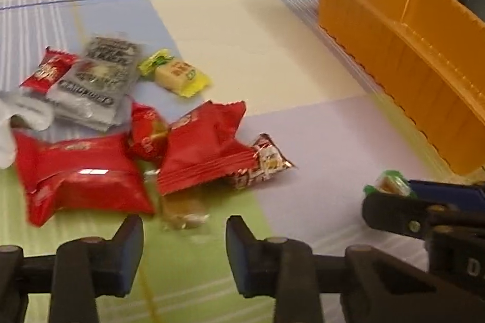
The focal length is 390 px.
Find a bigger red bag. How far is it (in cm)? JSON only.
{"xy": [80, 172], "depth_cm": 17.2}
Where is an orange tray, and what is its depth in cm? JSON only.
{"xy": [476, 83], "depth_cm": 34.6}
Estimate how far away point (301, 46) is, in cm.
33.7
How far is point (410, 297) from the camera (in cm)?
6.4
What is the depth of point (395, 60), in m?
0.28
